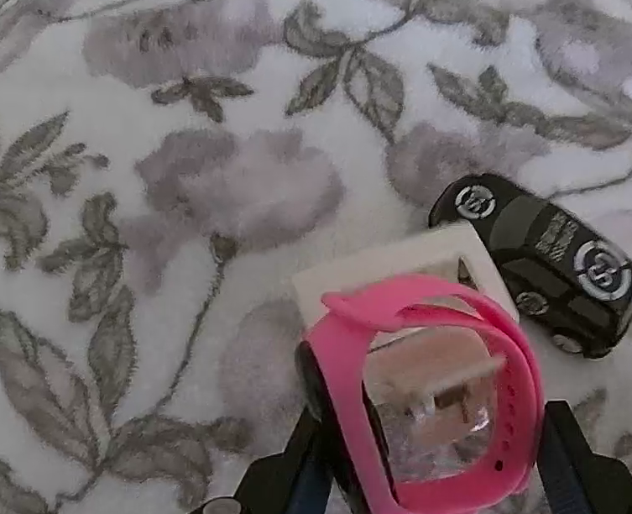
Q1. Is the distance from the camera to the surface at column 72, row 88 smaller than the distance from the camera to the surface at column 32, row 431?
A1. No.

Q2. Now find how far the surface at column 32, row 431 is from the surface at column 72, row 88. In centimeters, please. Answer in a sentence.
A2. The real-world distance between the surface at column 72, row 88 and the surface at column 32, row 431 is approximately 12.2 centimeters.

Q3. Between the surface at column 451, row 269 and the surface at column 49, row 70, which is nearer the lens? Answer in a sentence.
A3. Looking at the surface at column 49, row 70 and the surface at column 451, row 269, the camera sits closer to the surface at column 451, row 269.

